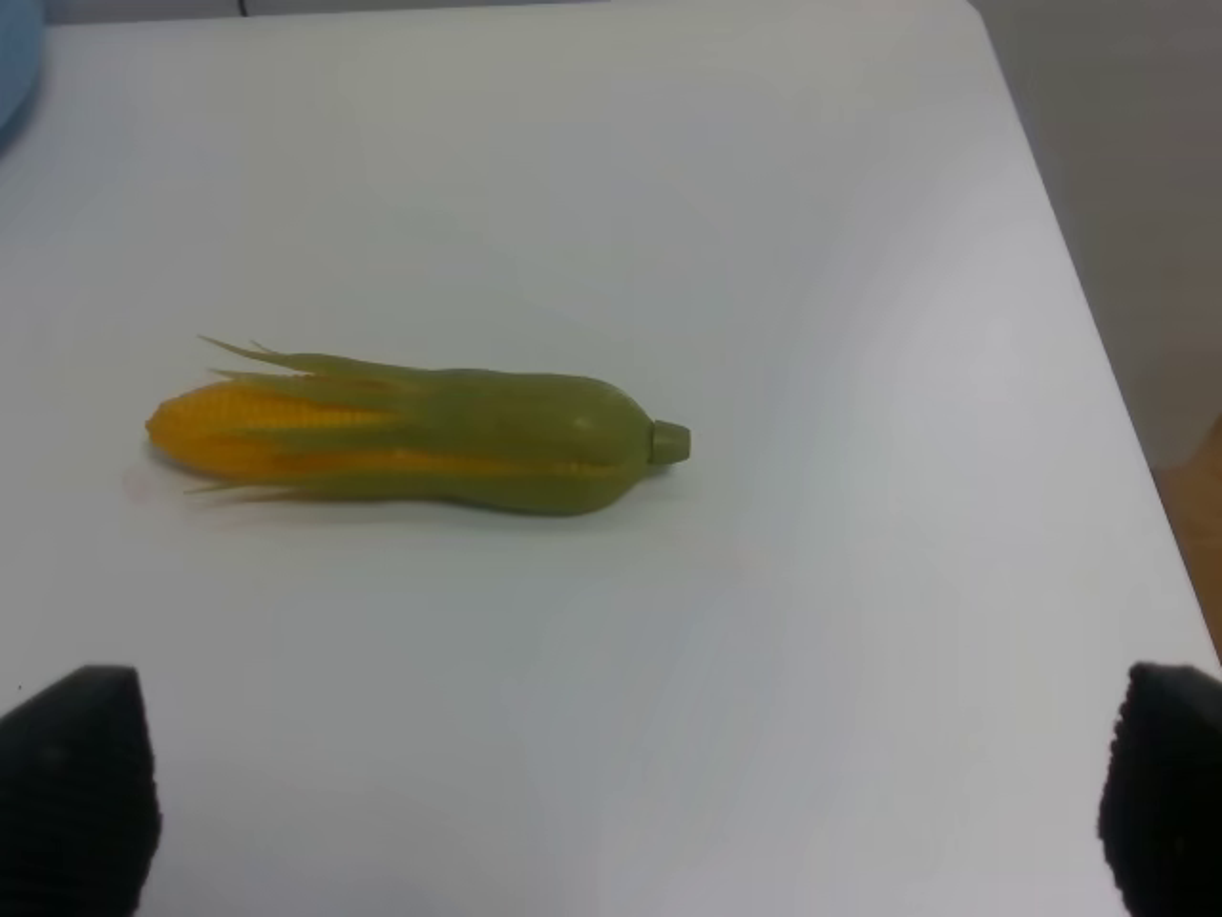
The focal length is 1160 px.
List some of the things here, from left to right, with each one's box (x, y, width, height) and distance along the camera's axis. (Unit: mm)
1. blue object: [0, 0, 44, 134]; 530 mm
2. yellow corn cob: [147, 344, 542, 170]; 421 mm

